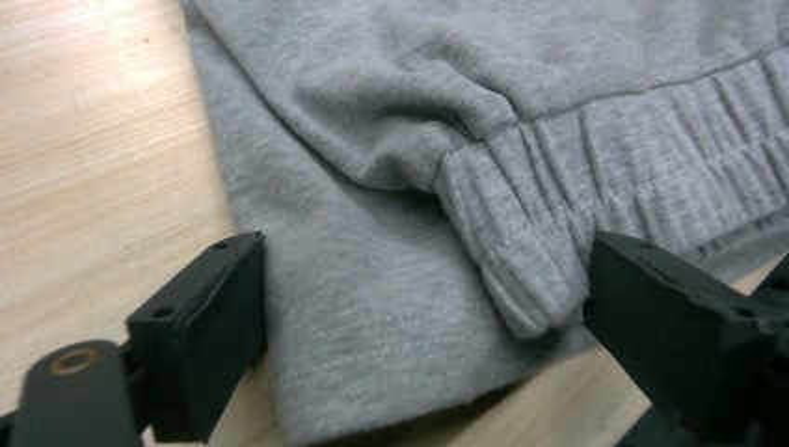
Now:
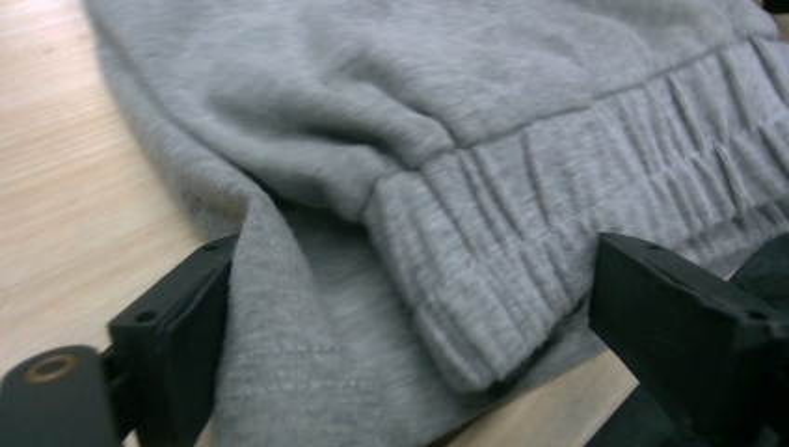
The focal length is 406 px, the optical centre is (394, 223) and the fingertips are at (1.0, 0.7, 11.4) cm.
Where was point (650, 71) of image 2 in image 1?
[697, 71]
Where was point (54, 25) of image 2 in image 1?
[151, 18]
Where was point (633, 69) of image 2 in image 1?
[683, 66]
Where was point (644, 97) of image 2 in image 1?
[693, 92]
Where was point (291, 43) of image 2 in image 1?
[369, 39]
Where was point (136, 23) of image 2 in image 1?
[237, 15]
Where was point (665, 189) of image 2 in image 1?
[722, 173]
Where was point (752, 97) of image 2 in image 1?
out of view
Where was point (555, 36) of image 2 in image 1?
[618, 24]
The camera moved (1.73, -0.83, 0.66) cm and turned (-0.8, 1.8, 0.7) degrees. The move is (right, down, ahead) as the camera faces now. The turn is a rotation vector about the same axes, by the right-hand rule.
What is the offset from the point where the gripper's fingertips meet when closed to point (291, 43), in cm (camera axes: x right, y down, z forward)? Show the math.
Match in image 1: (369, 39)
Lens distortion: small
Without the rotation = (369, 39) rotated by (0.8, -1.8, -0.7) degrees = (354, 32)
Shift in x = 354 - 291 = 63 px
Pixels from centre = 354 - 394 = -40 px
Depth = (focal length * move right - pixels from centre * move ahead) / shift = (406 * 1.73 - (-40) * 0.66) / 63 = (702.38 - (-26.4)) / 63 = 728.78 / 63 = 11.6 cm
Right of the camera = (x - centre x) * depth / focal length = (291 - 394) * 11.6 / 406 = -2.9 cm
Down from the camera = (y - centre y) * depth / focal length = (43 - 223) * 11.6 / 406 = -5.1 cm
From the fingertips = (right, down, depth) - fingertips = (-2.9, -5.1, 11.6) - (1.0, 0.7, 11.4) = (-3.9, -5.8, 0.2) cm
Between the fingers? no
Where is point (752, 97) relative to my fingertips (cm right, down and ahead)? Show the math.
Match in image 1: out of view, so can't triangulate
Estimated depth ~ 11.5 cm
Right of the camera ~ 10.3 cm
Down from the camera ~ -3.6 cm
From the fingertips = (right, down, depth) - fingertips = (10.3, -3.6, 11.5) - (1.0, 0.7, 11.4) = (9.3, -4.3, 0.1) cm
Between the fingers? no
